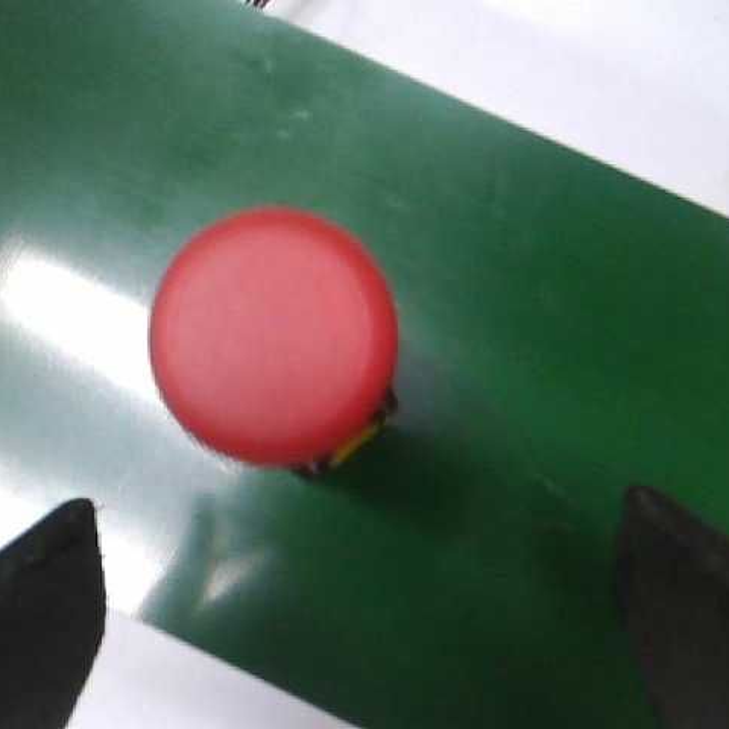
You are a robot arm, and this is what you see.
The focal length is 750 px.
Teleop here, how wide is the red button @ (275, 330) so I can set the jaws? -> 28 mm
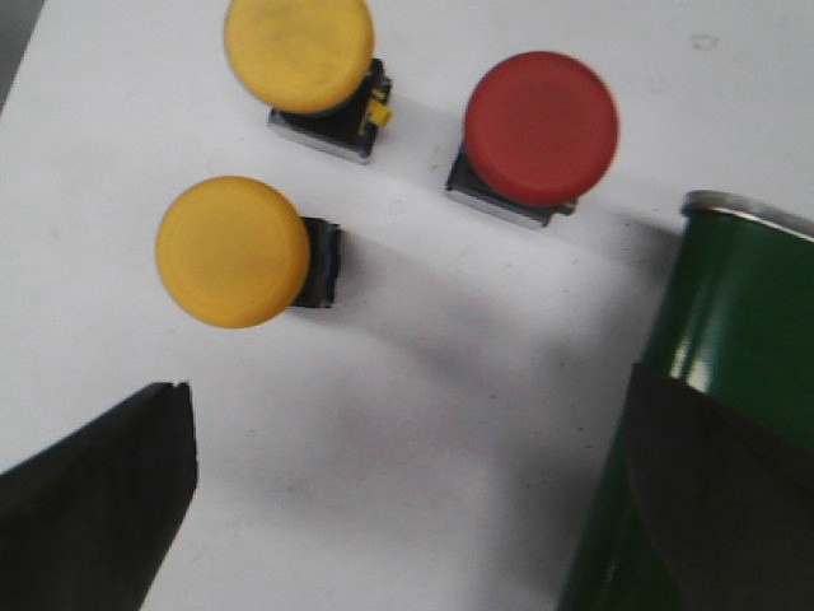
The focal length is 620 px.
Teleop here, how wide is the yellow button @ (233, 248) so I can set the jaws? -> 38 mm
